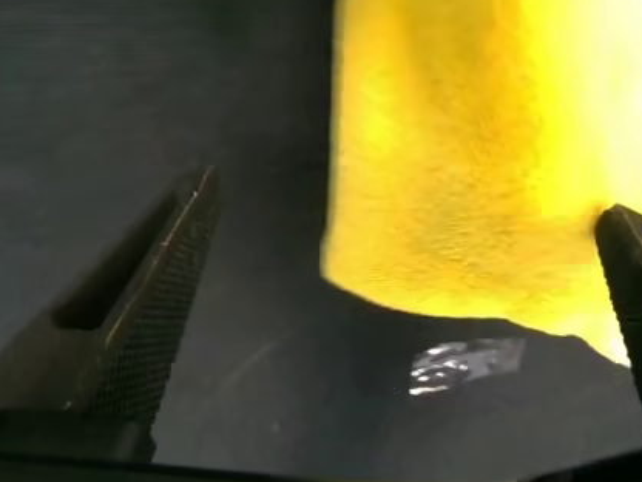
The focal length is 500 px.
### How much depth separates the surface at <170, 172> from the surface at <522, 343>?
~8.0 cm

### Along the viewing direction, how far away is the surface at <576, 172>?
~11.8 cm

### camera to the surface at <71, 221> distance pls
~15.7 cm

